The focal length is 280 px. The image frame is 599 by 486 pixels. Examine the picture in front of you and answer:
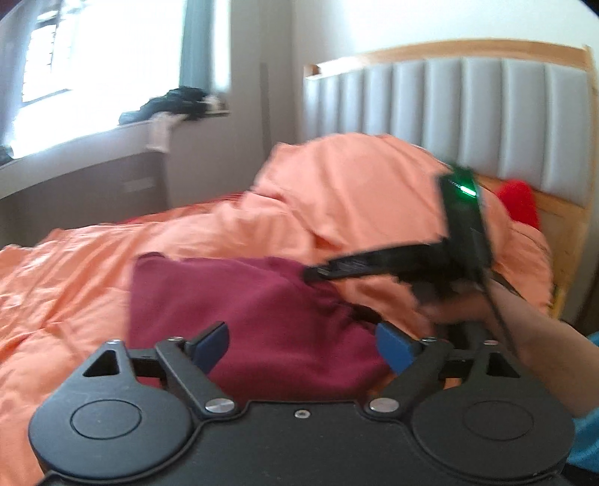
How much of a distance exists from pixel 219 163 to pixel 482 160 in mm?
1585

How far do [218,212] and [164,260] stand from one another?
27.1cm

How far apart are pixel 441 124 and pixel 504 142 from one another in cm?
24.7

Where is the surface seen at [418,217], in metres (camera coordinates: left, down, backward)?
(-0.187, -0.068, -0.433)

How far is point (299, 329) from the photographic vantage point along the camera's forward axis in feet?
0.741

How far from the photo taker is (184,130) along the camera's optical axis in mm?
1546

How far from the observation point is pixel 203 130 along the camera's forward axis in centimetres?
162.6

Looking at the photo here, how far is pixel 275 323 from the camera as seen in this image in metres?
0.224

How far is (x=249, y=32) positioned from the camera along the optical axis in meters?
1.511

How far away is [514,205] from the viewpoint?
0.631 meters

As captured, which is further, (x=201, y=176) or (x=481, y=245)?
(x=201, y=176)

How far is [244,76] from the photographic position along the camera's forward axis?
163.5cm

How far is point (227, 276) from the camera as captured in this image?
287 millimetres

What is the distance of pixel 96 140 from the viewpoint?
1.250 meters

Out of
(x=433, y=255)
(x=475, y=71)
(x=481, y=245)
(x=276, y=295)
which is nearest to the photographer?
(x=481, y=245)

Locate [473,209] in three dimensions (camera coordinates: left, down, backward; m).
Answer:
(-0.112, -0.032, -0.161)

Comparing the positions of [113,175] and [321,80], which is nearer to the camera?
[321,80]

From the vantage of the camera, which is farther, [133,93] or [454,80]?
[133,93]

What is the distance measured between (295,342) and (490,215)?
500mm

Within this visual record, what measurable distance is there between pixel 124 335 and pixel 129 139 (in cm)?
166.8

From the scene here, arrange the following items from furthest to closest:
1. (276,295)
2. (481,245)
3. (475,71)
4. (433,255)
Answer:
1. (475,71)
2. (276,295)
3. (433,255)
4. (481,245)

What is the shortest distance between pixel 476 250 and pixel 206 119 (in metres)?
1.874

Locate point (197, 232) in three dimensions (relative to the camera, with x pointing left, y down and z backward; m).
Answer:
(0.189, -0.045, -0.470)
